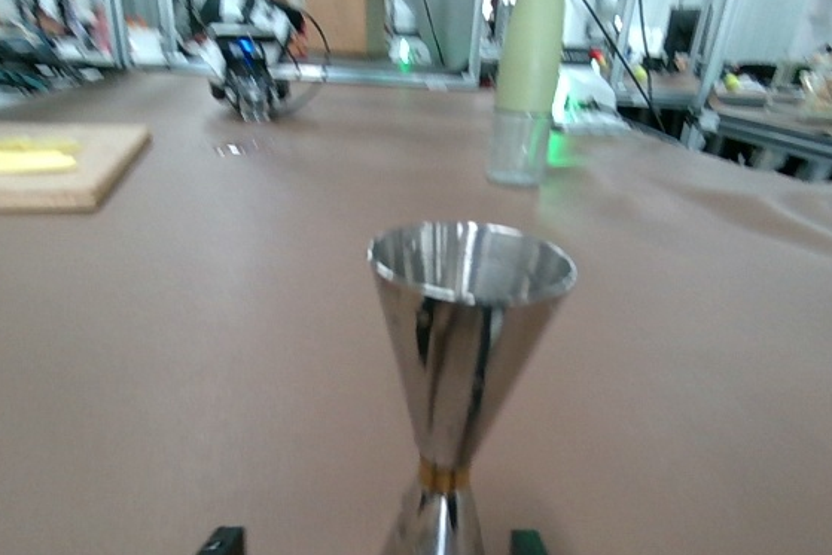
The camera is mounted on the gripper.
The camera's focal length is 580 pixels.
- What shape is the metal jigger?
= It is shaped like an hourglass, with two cones joined at a narrow waist.
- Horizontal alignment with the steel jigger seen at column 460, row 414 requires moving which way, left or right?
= right
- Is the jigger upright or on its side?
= It is standing upright.
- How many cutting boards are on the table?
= There is one cutting board.
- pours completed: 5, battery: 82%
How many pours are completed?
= 5 pours are completed.
